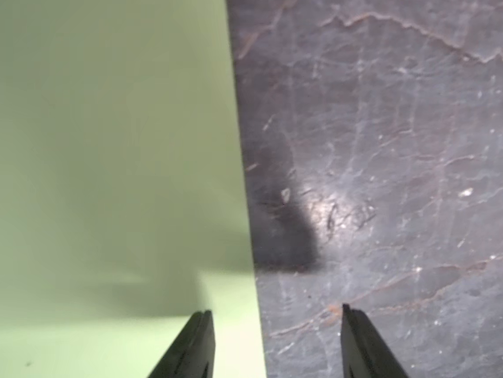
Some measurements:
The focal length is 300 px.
(1) fingertips—the light green sheet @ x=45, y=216 distance? Report lengths in cm. Tell me briefly.
Solution: 7 centimeters.
